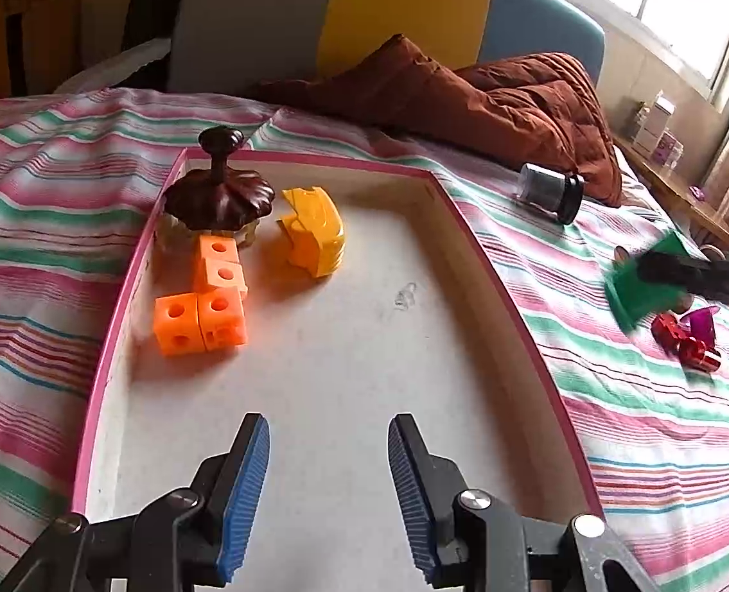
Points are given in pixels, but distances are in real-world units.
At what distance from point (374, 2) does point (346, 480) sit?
96.5 cm

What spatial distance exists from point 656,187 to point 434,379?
1076 mm

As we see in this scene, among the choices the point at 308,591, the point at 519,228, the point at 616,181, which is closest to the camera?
the point at 308,591

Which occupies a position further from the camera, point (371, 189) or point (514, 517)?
point (371, 189)

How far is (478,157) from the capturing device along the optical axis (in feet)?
1.453

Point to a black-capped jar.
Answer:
(551, 189)

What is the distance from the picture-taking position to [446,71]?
1.246 ft

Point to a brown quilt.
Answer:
(496, 108)

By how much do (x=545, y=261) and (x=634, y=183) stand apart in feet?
1.671

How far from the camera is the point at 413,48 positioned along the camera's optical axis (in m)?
0.365

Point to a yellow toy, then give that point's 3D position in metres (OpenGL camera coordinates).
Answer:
(313,238), at (-0.026, 0.030, -0.203)

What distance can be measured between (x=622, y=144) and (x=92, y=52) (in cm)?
175.7

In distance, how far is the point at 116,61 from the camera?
57.9 cm

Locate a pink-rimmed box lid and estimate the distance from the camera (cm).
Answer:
(401,362), 19.1 cm

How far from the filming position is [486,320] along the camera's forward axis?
0.214 metres

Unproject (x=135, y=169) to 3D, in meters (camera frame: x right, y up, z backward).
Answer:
(-0.176, 0.102, -0.260)

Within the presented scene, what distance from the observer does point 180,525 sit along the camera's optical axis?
6.3 centimetres

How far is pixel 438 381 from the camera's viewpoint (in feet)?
0.617

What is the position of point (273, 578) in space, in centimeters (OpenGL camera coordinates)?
(-2.9, -9.7, -10.8)

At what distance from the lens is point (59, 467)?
0.361ft

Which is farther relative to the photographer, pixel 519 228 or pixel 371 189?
pixel 519 228
